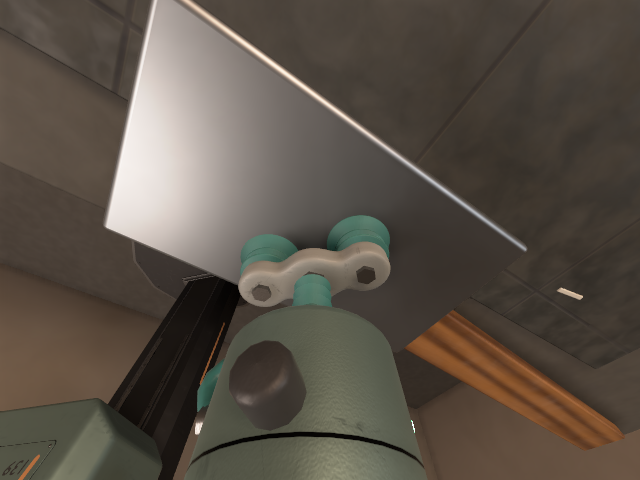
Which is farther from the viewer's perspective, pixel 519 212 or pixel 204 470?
pixel 519 212

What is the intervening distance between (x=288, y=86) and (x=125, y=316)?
72.15 inches

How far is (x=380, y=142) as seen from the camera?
106mm

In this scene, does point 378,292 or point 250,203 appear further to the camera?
point 378,292

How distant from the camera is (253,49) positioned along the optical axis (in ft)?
0.293

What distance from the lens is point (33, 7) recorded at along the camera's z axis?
0.215m

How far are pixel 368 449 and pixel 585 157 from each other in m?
0.402

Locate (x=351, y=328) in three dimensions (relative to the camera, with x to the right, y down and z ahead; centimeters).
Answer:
(0.8, 2.2, 6.4)

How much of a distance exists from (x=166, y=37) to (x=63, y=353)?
67.66 inches

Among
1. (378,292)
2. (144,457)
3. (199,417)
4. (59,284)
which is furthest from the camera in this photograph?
(59,284)

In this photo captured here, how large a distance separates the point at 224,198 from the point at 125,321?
176.8cm

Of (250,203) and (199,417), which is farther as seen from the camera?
(250,203)

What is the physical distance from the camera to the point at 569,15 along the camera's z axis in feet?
0.722

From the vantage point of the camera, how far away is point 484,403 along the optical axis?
1.748 metres

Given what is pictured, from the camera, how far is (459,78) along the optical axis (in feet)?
0.800

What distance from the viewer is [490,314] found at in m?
0.427

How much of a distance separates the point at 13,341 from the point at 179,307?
36.52 inches

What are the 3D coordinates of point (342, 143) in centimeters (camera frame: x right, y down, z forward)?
(0.9, -4.1, 10.5)

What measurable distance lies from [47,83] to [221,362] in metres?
0.349

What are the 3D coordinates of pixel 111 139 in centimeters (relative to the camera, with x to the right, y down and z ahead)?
(-23.0, -11.1, 27.6)

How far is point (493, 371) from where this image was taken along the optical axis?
460mm

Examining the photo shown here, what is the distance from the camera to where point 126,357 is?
131.4 centimetres

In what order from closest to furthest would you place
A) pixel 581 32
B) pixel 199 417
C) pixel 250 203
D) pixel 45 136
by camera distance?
pixel 199 417 < pixel 250 203 < pixel 581 32 < pixel 45 136
